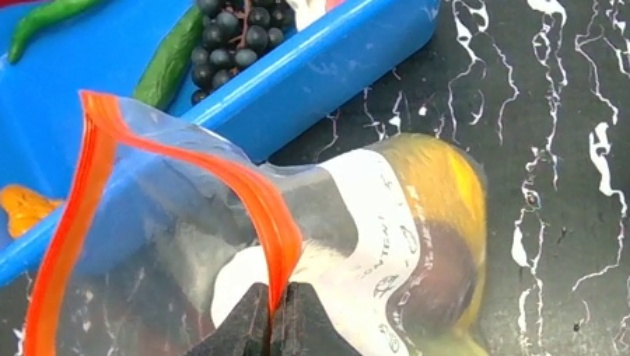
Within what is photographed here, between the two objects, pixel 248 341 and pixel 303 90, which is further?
pixel 303 90

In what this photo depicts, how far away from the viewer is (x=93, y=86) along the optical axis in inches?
20.53

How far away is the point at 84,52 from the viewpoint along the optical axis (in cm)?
53.8

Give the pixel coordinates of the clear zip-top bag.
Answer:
(373, 247)

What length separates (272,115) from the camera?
0.40 m

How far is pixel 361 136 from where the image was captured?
454 mm

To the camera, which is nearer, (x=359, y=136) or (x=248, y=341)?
(x=248, y=341)

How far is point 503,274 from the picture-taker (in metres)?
0.40

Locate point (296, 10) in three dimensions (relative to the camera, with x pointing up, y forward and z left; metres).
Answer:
(0.126, 0.472, 0.014)

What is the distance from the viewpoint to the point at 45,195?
48.5cm

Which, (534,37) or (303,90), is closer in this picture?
(303,90)

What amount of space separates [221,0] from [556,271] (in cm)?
31.4

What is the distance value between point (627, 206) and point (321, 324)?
0.34 meters

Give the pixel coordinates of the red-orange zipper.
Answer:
(52, 261)

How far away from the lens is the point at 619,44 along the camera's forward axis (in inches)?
17.14

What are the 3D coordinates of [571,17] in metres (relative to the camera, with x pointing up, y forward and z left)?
(0.116, 0.452, -0.187)

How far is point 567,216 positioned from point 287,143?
0.20 m

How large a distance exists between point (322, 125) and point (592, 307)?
0.23 metres

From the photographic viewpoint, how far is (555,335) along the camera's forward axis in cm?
37.4
